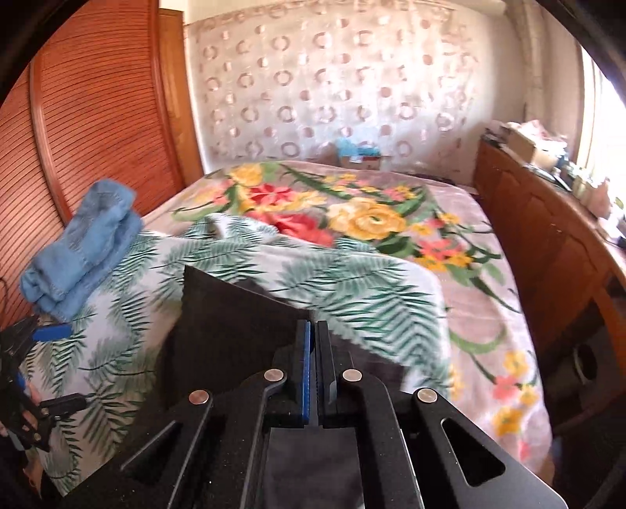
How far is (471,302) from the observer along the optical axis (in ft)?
1.75

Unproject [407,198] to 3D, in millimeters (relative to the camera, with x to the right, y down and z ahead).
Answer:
(417, -304, 965)

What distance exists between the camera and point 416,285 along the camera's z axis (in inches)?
10.11

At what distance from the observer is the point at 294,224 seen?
828mm

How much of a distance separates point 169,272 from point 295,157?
1787mm

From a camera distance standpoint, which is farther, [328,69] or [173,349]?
[328,69]

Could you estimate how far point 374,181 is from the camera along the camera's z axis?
1.10 metres

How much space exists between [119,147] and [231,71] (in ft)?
4.16

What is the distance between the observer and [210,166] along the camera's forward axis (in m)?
2.01

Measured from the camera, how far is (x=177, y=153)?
1.07m

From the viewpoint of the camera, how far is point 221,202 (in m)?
0.92

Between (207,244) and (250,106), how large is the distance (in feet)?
5.93

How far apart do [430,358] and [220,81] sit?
2.21m

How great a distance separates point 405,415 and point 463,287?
0.64m

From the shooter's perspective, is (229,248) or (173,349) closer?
(173,349)

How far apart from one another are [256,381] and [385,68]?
75.03 inches

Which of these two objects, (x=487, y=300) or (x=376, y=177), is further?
(x=376, y=177)

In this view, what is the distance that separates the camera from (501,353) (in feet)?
1.36

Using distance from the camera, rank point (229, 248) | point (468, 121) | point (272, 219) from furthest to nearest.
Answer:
point (468, 121)
point (272, 219)
point (229, 248)

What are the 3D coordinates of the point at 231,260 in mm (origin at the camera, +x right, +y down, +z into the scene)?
(-102, -10, 299)

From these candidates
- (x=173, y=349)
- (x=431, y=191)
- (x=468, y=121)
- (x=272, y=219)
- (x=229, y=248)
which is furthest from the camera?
(x=468, y=121)

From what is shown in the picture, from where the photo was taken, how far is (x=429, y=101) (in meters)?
1.27

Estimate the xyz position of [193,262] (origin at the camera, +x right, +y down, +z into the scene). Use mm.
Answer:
(-158, -9, 299)
